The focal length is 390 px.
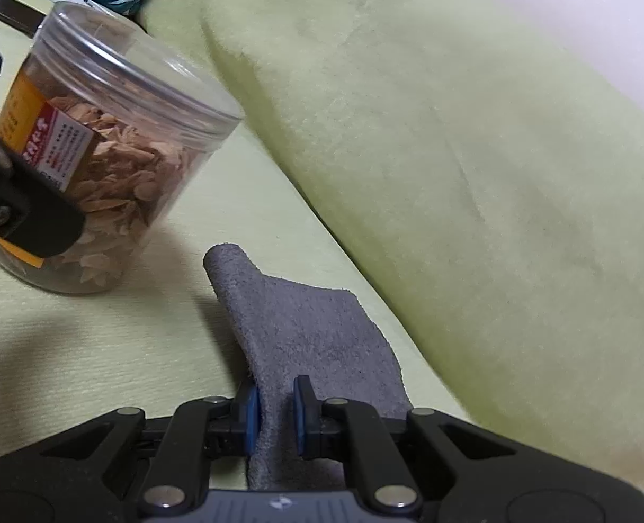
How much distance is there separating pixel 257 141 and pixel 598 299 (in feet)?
1.639

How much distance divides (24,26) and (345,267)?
48.4 cm

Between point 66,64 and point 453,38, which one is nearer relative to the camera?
point 66,64

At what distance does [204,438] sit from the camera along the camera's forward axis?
74mm

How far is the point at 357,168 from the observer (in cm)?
47.1

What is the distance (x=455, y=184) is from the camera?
1.317 feet

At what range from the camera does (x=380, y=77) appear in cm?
47.8

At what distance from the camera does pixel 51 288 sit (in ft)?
0.391

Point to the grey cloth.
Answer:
[305,329]

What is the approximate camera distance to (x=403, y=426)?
8.9 cm

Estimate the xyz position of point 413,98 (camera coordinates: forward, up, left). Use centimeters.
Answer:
(44.7, 19.8, -11.5)

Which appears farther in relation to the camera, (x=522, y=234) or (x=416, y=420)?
(x=522, y=234)

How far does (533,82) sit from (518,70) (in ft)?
0.078

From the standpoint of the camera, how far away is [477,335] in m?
0.367

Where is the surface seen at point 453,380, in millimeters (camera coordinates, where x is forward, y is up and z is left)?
(379, -120, -138)

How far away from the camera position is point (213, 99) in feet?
0.430

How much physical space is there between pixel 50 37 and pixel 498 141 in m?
0.408

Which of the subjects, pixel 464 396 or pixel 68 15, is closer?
pixel 68 15
